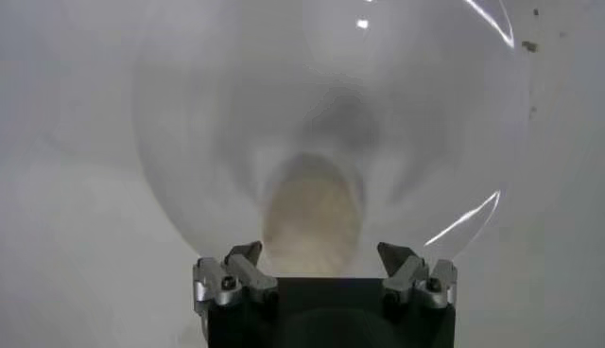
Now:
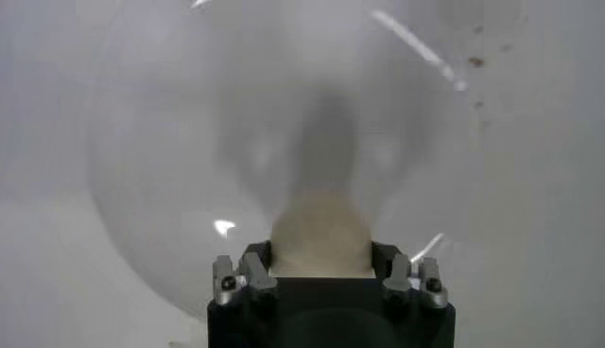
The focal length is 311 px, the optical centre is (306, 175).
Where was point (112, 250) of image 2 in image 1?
[146, 203]
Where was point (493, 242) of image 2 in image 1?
[528, 230]
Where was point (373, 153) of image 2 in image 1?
[416, 129]
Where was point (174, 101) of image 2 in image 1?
[221, 57]
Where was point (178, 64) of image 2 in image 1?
[229, 20]
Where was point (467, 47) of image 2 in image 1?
[522, 28]
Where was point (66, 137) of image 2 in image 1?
[110, 85]
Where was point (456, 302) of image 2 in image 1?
[483, 287]
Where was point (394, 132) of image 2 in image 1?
[439, 109]
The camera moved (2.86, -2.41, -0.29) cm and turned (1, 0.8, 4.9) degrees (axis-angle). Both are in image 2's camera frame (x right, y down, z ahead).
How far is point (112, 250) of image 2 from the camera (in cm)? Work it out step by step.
Match in image 1: (146, 203)
Lens distortion: small
Without the rotation = (146, 203) rotated by (-1, -0.8, -4.9) degrees = (143, 223)
Shift in x = 143 - 112 = 31 px
Pixels from centre = 143 - 306 = -163 px
Depth = (focal length * move right - pixels from centre * move ahead) / shift = (311 * 2.86 - (-163) * (-0.29)) / 31 = (889.46 - 47.27) / 31 = 842.19 / 31 = 27.2 cm
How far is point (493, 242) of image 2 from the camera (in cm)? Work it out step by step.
Match in image 1: (528, 230)
Lens distortion: small
Without the rotation = (528, 230) rotated by (-1, -0.8, -4.9) degrees = (526, 216)
Shift in x = 526 - 493 = 33 px
Pixels from centre = 526 - 306 = 220 px
Depth = (focal length * move right - pixels from centre * move ahead) / shift = (311 * 2.86 - 220 * (-0.29)) / 33 = (889.46 - (-63.8)) / 33 = 953.26 / 33 = 28.9 cm
